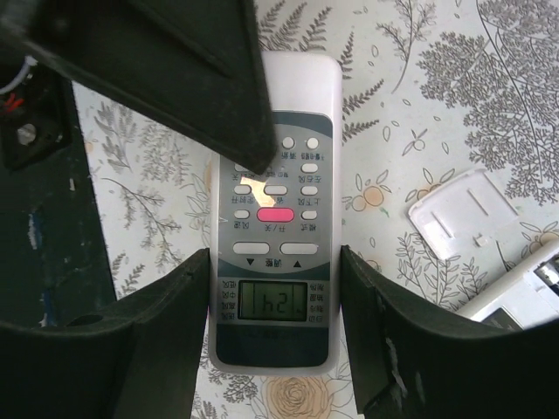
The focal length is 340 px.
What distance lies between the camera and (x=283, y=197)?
135 mm

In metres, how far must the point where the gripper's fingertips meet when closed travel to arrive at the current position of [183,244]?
0.115

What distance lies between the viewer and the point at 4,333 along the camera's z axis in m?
0.040

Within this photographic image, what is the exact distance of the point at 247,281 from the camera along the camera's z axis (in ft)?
0.436

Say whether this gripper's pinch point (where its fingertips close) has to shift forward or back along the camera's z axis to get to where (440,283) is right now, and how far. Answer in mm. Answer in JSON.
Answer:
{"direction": "forward", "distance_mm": 42}

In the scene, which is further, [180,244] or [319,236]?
[180,244]

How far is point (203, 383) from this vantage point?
22.0cm

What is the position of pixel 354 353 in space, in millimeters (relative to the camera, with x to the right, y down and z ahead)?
(25, 48, 116)

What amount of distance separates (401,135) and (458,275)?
0.089 m

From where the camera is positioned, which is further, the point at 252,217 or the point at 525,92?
the point at 525,92

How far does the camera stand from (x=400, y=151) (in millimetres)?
210

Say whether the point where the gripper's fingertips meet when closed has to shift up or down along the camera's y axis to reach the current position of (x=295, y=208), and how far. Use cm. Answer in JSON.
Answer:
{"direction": "up", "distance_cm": 2.1}

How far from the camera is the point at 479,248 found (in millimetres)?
188

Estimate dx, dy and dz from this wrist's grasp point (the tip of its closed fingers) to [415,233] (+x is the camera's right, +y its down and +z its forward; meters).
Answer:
(0.080, -0.007, 0.050)

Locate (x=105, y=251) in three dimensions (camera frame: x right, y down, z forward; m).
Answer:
(-0.135, 0.030, 0.264)

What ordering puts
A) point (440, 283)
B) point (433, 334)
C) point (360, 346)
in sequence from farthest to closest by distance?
1. point (440, 283)
2. point (360, 346)
3. point (433, 334)

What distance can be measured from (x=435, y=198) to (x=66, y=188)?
0.286 m

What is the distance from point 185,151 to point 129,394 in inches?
8.37

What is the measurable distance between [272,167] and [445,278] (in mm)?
123

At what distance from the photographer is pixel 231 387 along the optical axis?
214 mm

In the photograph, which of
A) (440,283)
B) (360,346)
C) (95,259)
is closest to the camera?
(360,346)

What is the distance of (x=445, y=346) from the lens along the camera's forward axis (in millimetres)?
52

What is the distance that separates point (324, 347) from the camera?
0.438 feet

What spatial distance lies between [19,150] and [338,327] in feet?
1.072

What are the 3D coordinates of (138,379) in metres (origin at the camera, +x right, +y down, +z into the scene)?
(-0.028, 0.033, 0.068)

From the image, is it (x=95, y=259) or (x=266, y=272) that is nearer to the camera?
(x=266, y=272)

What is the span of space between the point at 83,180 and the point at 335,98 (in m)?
0.240
